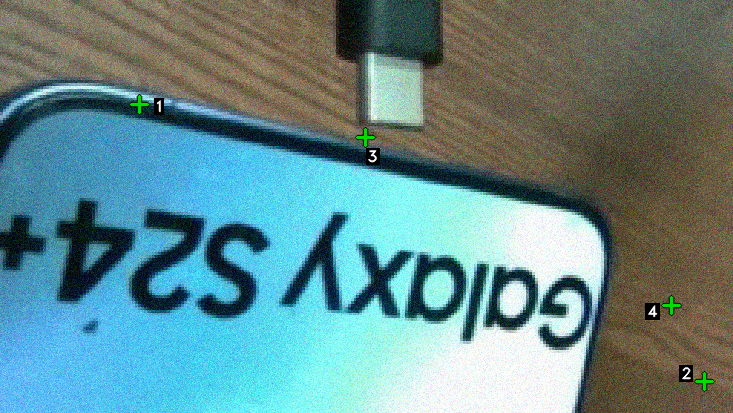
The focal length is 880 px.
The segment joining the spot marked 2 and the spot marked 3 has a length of 22.2 centimeters.
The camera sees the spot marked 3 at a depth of 27.8 centimeters.
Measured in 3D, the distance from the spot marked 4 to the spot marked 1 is 34.7 centimeters.
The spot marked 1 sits 8.0 centimeters from the camera.
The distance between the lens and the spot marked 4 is 38.6 centimeters.
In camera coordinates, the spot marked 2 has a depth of 40.3 centimeters.
